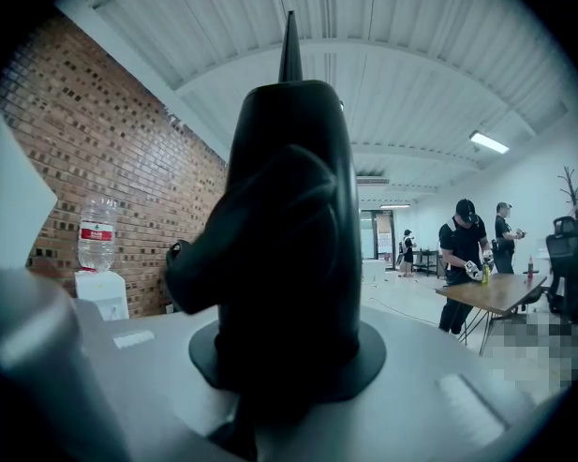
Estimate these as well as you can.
Taking the surface at 383,291 as the reference, how far behind it is the surface at 374,222 in depth?
Options: 1.1 metres | 2.1 metres | 0.6 metres | 4.0 metres
2.1 metres
Looking at this photo, would you say the surface at 376,299 is nearer to the camera than the surface at 389,196?
Options: No | Yes
Yes
Can you tell me which is farther away, the surface at 169,252 or the surface at 392,162?
Options: the surface at 392,162 | the surface at 169,252
the surface at 392,162
If I'm looking through this camera, how far away is the surface at 389,222?
Options: 3.2 metres | 4.5 metres
4.5 metres
Judging from the image, how far is the surface at 392,162 from the surface at 383,291?
Options: 2.7 metres | 5.8 metres | 12.5 metres
2.7 metres
what is distance between the surface at 374,222 and the surface at 169,252
Options: 5.4 metres | 46.2 metres | 11.1 metres | 22.7 metres
5.4 metres
